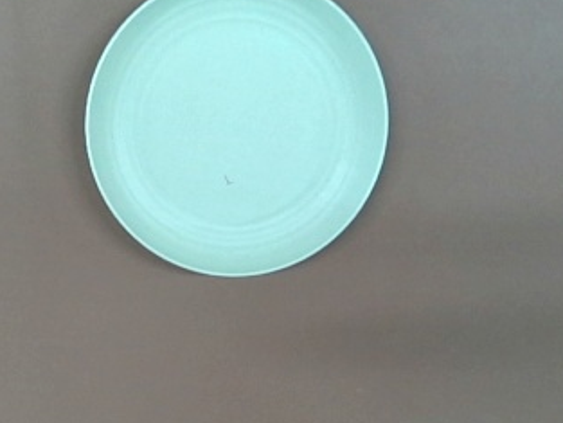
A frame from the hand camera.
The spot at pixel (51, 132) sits 20.8 inches from the camera.
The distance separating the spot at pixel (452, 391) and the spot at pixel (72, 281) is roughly 13.3 inches.
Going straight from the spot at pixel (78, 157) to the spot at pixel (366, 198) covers 8.9 inches.
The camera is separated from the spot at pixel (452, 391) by 24.3 inches.
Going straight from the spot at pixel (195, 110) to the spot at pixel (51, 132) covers 4.4 inches.
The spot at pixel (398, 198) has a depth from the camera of 22.7 inches.
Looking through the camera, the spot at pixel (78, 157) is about 21.0 inches away.
